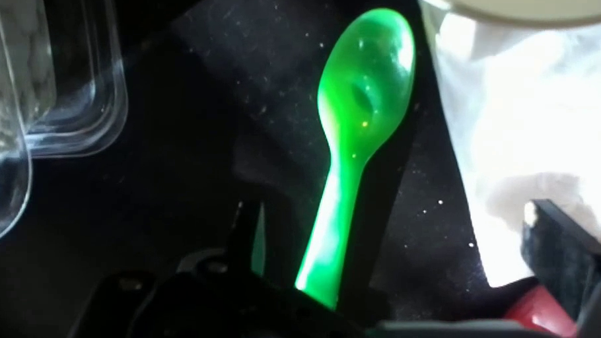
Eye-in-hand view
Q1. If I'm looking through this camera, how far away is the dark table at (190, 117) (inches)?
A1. Around 7.7 in

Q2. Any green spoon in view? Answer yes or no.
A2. Yes

